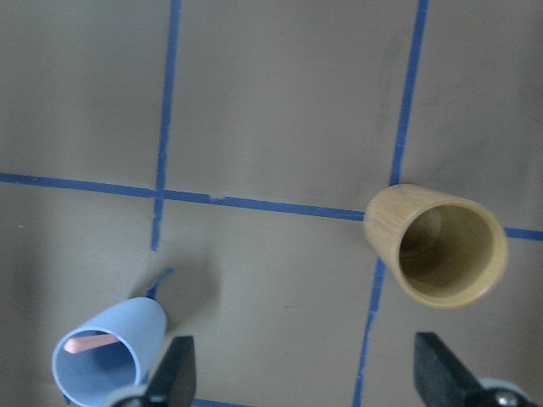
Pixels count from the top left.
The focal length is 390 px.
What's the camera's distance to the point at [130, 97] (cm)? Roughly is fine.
It's about 41 centimeters away.
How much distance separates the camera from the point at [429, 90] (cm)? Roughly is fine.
Depth: 39 centimeters.
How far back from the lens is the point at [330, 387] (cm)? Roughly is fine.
I'd say 44 centimeters.
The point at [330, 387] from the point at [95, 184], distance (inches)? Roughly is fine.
I get 14 inches.
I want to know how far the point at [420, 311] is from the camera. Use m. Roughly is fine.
0.42 meters, roughly.
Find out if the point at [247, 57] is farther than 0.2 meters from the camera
yes
